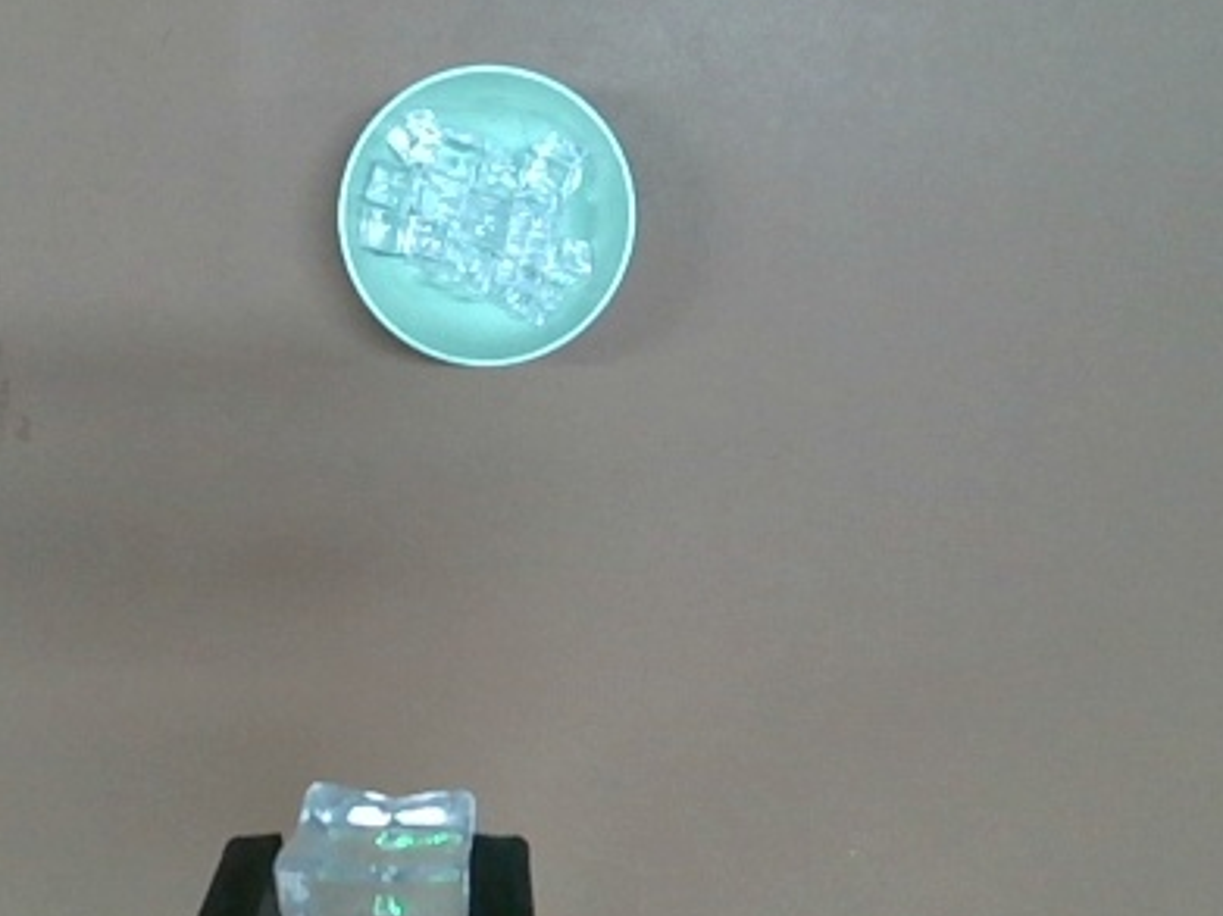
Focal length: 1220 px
the pale green bowl at (x=373, y=289) - width	136 mm
the pale green bowl at (x=373, y=289) distance to camera	566 mm
